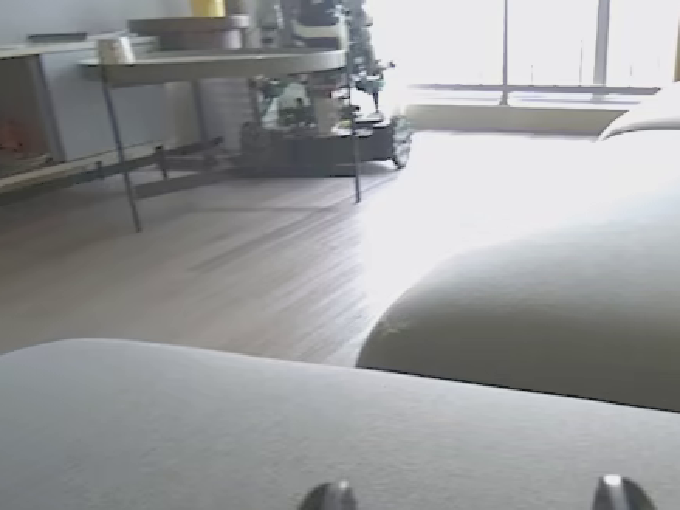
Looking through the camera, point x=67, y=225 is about 98 inches away.
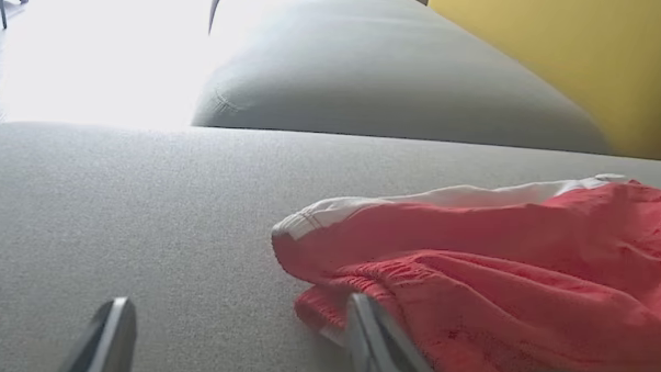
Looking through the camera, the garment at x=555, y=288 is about 10 inches away.
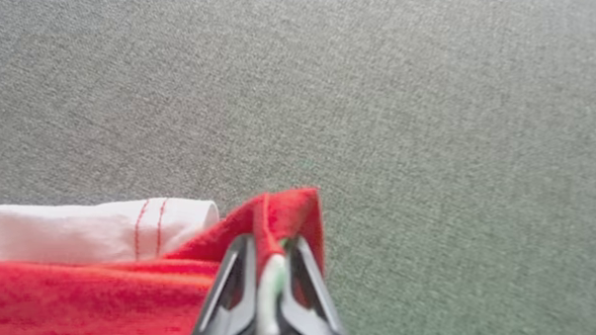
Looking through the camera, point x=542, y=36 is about 9 inches away.
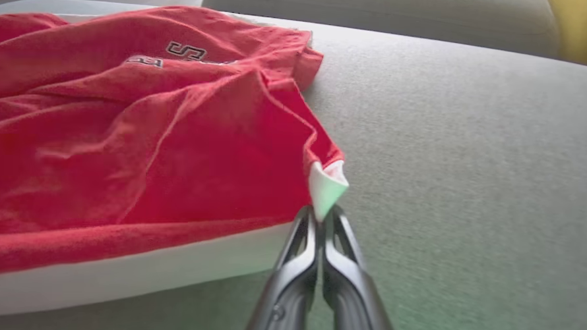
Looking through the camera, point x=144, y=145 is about 7 inches away.
